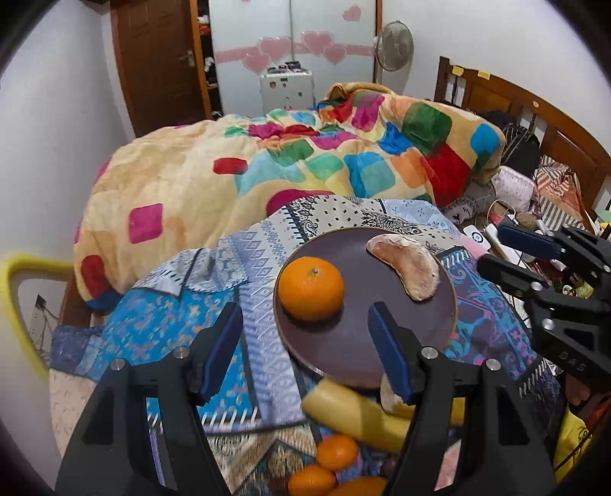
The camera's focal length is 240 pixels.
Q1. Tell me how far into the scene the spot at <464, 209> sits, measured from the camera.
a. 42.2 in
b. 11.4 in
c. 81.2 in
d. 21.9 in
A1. d

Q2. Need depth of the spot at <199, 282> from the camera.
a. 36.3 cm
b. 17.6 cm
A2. a

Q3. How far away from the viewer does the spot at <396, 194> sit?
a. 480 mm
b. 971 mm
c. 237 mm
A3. a

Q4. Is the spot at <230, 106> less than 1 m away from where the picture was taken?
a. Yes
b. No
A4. b

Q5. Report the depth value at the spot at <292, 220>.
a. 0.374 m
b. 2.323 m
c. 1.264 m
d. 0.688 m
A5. a

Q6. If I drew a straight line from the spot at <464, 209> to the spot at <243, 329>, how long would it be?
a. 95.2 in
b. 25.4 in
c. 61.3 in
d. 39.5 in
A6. b

